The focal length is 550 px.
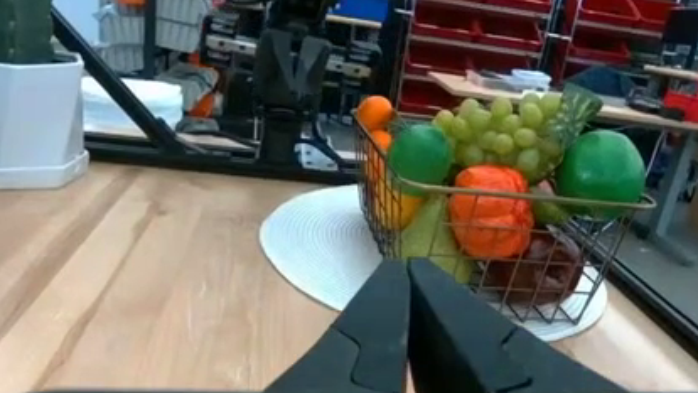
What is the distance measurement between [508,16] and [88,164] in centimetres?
428.5

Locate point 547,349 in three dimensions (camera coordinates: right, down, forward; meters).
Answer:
(0.024, 0.019, 0.068)

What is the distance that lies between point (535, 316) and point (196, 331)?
289 mm

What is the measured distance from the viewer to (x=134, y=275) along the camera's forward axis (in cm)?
46.4

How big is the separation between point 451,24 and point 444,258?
4.285m

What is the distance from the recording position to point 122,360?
361 millimetres

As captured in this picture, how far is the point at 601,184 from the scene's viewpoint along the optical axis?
1.409ft

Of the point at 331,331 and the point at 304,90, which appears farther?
the point at 304,90

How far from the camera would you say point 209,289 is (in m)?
0.461

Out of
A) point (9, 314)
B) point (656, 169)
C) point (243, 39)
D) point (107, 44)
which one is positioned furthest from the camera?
point (656, 169)

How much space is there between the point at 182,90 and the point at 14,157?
7.325ft

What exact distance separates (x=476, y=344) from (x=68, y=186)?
654mm

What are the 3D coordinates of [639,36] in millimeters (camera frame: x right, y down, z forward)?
(2487, -1371, 4603)

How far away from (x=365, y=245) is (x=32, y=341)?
318 mm

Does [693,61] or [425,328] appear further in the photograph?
[693,61]

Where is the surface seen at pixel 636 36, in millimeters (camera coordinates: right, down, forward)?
(2458, -1371, 4603)

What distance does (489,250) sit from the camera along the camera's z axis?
1.432 feet

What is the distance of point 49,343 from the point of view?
0.367m

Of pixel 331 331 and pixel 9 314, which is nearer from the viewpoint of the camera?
pixel 331 331

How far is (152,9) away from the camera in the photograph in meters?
2.476

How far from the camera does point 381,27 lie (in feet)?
14.047

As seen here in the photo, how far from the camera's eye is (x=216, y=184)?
70.0 centimetres

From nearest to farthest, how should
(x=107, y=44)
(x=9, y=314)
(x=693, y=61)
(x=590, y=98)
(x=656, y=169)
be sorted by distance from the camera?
(x=9, y=314)
(x=590, y=98)
(x=107, y=44)
(x=656, y=169)
(x=693, y=61)
